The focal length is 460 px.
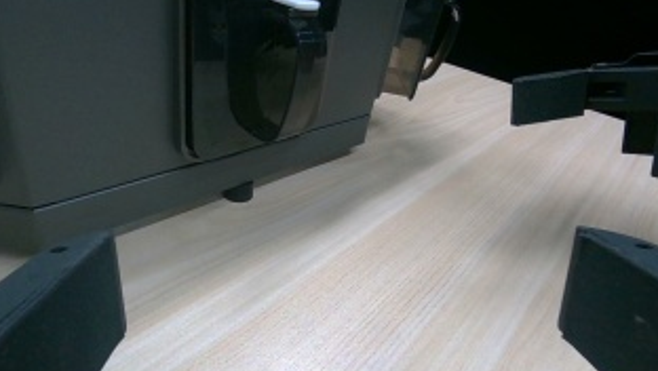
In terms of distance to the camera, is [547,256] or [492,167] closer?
[547,256]

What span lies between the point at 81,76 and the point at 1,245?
0.075 metres

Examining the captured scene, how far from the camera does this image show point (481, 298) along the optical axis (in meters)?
0.204

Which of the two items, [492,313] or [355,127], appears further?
[355,127]

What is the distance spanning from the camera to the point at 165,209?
0.674ft

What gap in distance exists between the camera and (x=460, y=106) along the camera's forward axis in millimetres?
446

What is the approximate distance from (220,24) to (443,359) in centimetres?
15.0

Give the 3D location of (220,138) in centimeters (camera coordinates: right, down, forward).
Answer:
(-4.7, -2.1, 19.8)

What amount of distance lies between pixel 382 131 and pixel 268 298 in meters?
0.206

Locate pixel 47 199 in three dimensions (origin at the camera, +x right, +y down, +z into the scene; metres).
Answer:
(-0.102, 0.005, 0.158)

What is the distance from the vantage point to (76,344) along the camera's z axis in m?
0.071

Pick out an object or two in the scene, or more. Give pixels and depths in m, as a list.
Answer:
- stand (68,83): 0.146 m

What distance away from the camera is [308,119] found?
203 mm

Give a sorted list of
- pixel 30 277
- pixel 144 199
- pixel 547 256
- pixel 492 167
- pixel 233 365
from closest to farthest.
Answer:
pixel 30 277 → pixel 233 365 → pixel 144 199 → pixel 547 256 → pixel 492 167

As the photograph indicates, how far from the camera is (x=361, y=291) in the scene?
0.193 m

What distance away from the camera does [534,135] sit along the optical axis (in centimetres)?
40.4

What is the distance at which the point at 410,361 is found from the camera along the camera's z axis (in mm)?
166

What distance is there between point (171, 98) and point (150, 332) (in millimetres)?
89
